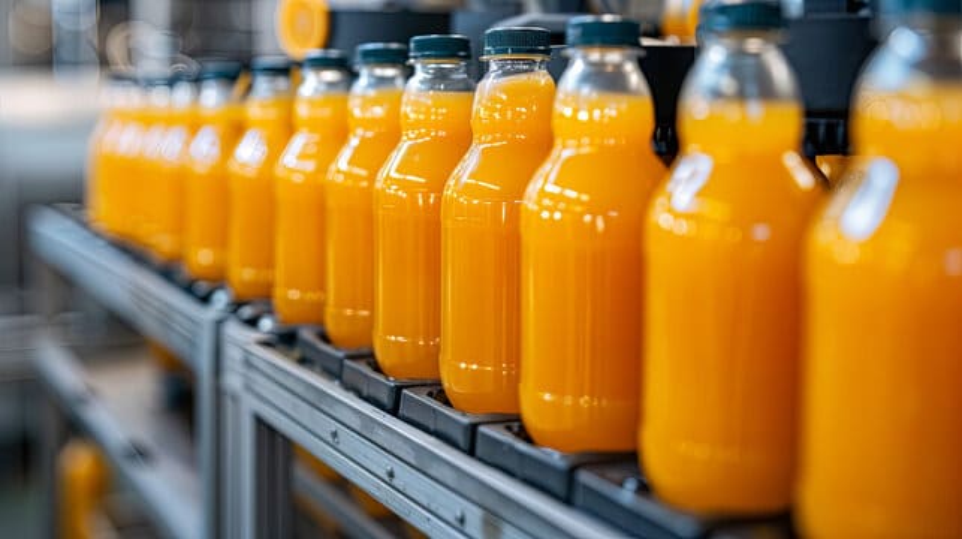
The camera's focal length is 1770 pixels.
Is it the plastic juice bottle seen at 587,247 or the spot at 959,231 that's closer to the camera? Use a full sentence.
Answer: Out of the plastic juice bottle seen at 587,247 and the spot at 959,231, closest to the camera is the spot at 959,231.
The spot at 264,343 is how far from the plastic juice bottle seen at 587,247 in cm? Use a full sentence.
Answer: Measured point to point, the plastic juice bottle seen at 587,247 and the spot at 264,343 are 45.6cm apart.
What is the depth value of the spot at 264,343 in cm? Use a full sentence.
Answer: Seen from the camera, the spot at 264,343 lies at a depth of 128.4cm.
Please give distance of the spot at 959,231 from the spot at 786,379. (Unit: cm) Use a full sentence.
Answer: The spot at 959,231 and the spot at 786,379 sit about 11.7cm from each other.
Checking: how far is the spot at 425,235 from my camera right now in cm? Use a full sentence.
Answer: The spot at 425,235 lies at roughly 106.2cm from the camera.
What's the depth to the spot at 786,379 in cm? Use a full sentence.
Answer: The estimated depth of the spot at 786,379 from the camera is 81.2cm.
